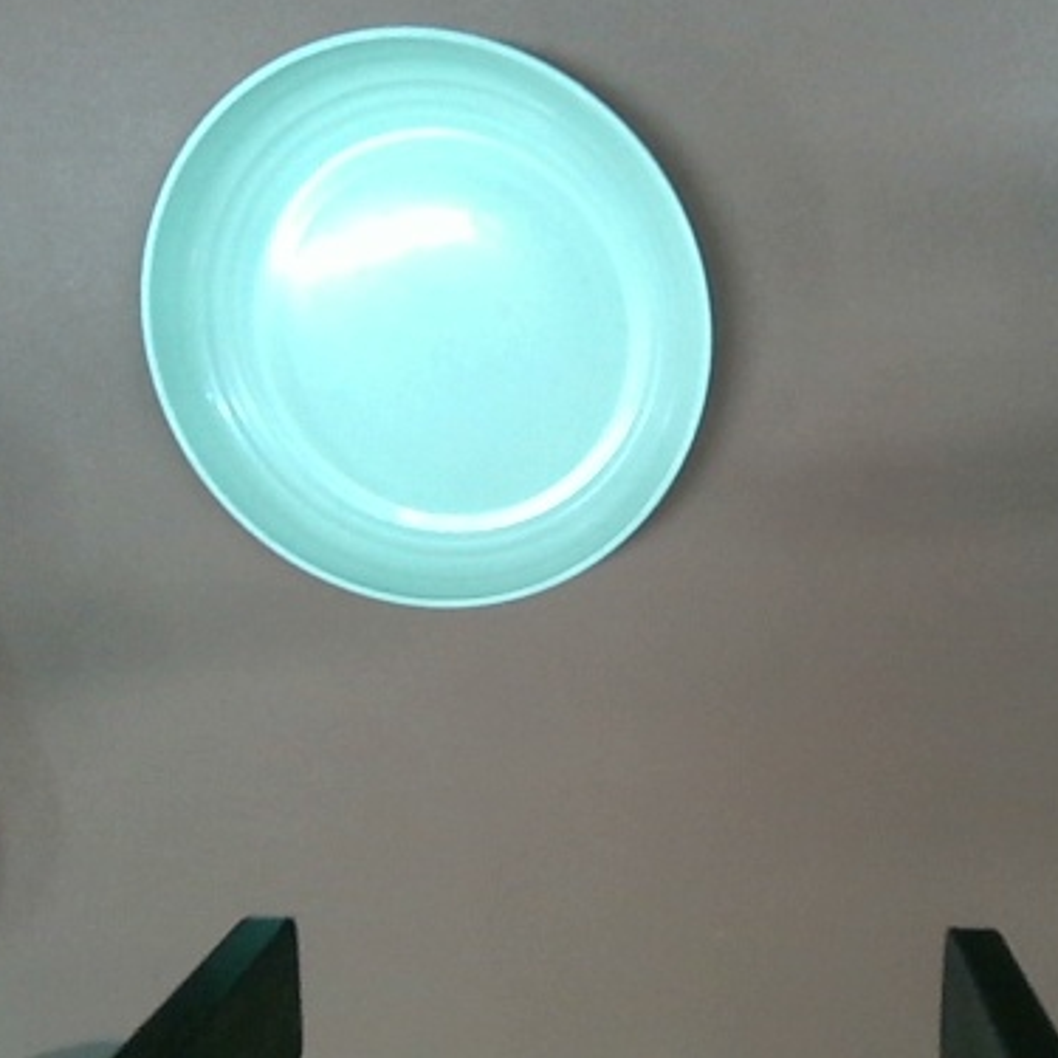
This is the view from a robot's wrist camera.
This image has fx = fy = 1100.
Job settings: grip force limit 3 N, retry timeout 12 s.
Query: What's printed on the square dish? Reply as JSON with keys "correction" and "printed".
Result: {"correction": "the dish is round, not square", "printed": null}
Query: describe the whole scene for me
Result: A shiny, round mint-green plate sits on a plain grey-brown surface, toward the top left of the view. Two dark gripper fingers poke in at the bottom, one on each side. A bit of something pale also shows at the very bottom left edge.
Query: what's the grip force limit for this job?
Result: 3 N
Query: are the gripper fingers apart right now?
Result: Yes, there's a wide gap between them.
Query: Need depth of the plate at column 430, row 311 from the camera. Report lengths in cm. Tell me briefly.
Result: 40.0 centimeters or so.
